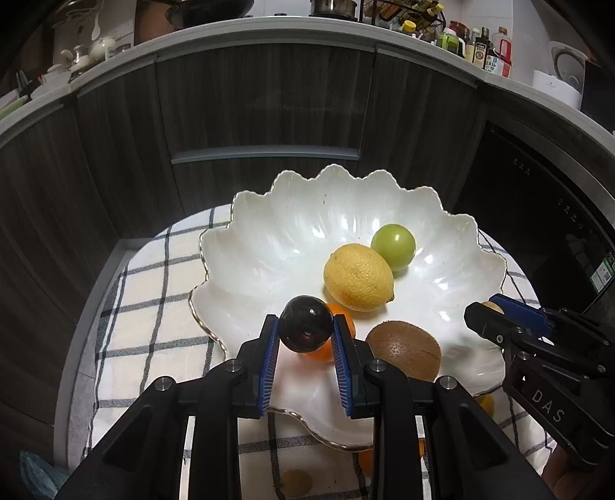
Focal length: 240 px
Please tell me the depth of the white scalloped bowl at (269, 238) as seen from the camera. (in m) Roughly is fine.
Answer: 0.25 m
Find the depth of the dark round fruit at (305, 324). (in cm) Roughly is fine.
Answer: 11 cm
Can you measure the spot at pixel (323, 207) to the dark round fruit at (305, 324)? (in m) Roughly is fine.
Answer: 0.20 m
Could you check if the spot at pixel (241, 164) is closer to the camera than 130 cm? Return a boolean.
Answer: true
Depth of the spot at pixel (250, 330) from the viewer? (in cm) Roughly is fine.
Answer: 18 cm
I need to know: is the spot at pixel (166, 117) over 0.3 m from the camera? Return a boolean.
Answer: true
